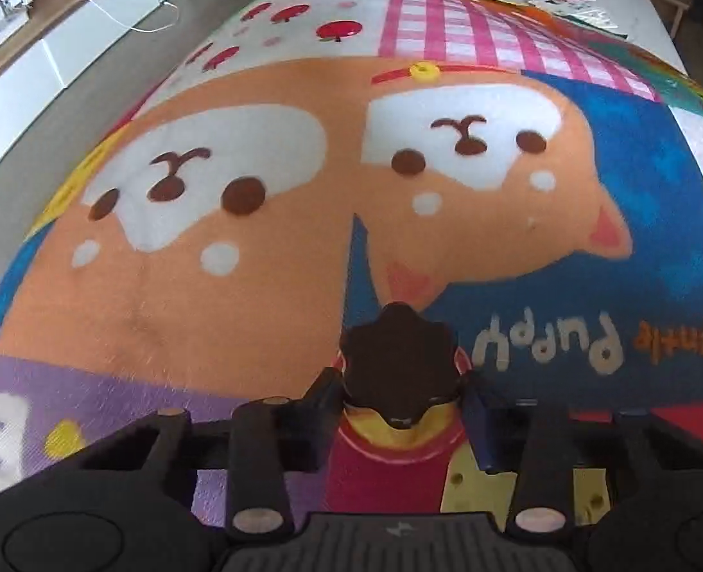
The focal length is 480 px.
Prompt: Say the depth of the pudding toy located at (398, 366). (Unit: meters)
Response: It's roughly 0.125 m from the lens.

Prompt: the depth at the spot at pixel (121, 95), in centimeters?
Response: It's 124.4 cm away.

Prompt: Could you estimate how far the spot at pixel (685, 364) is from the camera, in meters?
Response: The camera is 0.166 m from the spot at pixel (685, 364).

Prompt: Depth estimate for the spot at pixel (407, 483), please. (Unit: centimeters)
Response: It's 16.1 cm away.

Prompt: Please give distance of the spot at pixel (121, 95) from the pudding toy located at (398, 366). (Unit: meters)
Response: Close to 1.453 m.

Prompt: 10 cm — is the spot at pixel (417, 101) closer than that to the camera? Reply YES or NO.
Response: NO

